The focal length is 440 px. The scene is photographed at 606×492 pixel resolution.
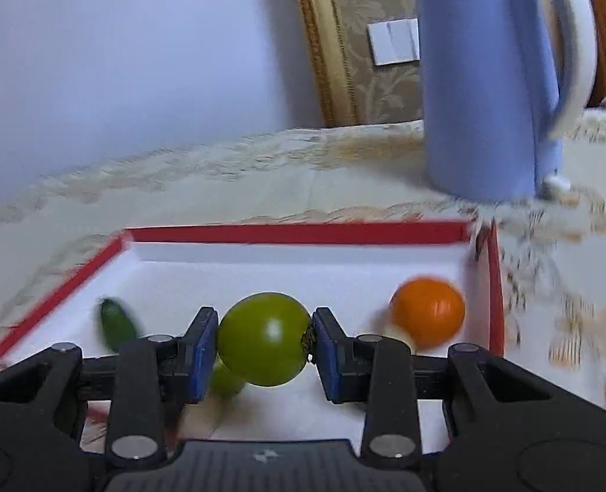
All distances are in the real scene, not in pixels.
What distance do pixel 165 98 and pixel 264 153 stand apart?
48.6 cm

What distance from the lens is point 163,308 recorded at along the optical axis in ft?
1.072

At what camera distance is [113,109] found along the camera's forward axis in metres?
0.968

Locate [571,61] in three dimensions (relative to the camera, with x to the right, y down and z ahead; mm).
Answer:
(210, -135, 270)

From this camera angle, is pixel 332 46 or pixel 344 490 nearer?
pixel 344 490

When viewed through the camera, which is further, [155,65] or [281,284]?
[155,65]

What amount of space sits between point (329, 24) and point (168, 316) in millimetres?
706

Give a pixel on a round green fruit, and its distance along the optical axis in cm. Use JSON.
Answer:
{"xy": [263, 339], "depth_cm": 13.0}

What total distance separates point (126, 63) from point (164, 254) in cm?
74.4

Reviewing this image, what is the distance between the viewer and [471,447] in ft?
0.188

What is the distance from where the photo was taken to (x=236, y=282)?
342mm

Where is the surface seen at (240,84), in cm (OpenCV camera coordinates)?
(-14.1, -36.9, 95.2)

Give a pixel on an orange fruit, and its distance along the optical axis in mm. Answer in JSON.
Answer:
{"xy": [427, 312], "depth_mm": 231}

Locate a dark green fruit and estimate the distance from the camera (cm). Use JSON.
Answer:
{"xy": [117, 321], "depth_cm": 27.8}

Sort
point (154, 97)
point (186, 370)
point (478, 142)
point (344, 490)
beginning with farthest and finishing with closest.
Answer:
point (154, 97)
point (478, 142)
point (186, 370)
point (344, 490)

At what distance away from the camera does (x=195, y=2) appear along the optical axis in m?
0.855

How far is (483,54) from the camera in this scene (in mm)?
321

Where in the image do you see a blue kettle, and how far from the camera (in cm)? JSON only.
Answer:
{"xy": [486, 74], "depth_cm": 32.8}

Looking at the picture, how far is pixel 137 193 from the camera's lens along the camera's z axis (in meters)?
0.582

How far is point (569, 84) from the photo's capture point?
0.281 m

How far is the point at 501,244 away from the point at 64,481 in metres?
0.329
